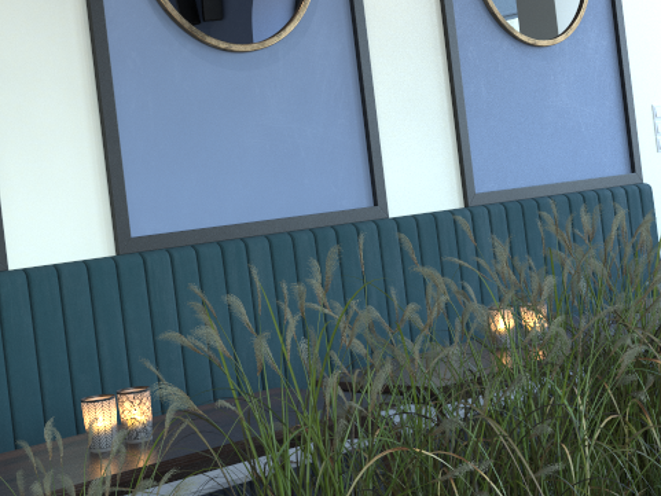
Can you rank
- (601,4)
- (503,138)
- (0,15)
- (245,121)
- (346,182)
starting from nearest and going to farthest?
(0,15), (245,121), (346,182), (503,138), (601,4)

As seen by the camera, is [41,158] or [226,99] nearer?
[41,158]

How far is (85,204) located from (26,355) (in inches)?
22.4

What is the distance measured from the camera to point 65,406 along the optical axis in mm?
3910

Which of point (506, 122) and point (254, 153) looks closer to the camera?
point (254, 153)

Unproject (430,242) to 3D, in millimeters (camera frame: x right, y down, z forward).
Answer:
(411, -24, 5073)

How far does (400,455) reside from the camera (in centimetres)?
222

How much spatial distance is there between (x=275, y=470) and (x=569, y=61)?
4.23 m

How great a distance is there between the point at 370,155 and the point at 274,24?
2.25 feet

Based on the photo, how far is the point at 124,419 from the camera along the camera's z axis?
2781 millimetres

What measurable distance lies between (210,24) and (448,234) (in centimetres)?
139

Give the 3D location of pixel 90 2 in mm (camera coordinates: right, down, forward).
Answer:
(-822, -842, 4100)

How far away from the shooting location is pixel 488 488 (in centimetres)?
209

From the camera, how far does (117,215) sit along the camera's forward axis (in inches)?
163

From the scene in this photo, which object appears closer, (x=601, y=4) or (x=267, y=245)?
(x=267, y=245)

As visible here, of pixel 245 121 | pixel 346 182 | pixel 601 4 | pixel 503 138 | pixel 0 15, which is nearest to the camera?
pixel 0 15

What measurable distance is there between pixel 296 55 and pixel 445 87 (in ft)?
2.77

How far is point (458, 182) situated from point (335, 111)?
0.74 m

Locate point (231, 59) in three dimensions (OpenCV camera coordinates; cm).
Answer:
(-37, -71, 453)

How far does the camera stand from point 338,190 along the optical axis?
485cm

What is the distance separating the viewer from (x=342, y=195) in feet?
16.0

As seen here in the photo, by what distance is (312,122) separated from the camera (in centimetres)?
478

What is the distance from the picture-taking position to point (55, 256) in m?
4.00
